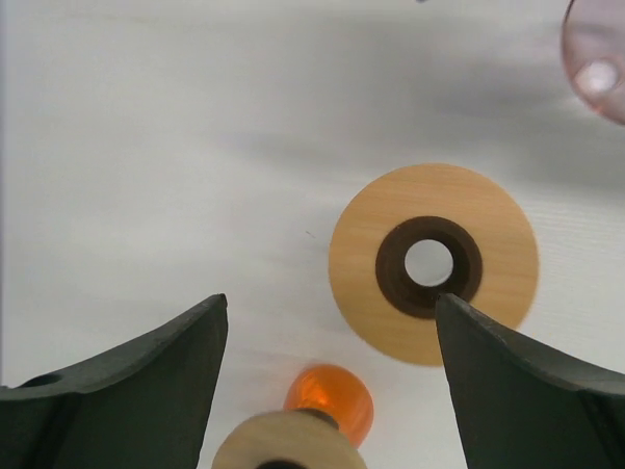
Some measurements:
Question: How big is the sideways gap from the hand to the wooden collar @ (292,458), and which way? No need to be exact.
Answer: 3 cm to the left, approximately.

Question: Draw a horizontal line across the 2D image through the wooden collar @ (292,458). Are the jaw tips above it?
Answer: Yes.

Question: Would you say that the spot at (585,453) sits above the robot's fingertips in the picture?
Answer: No.

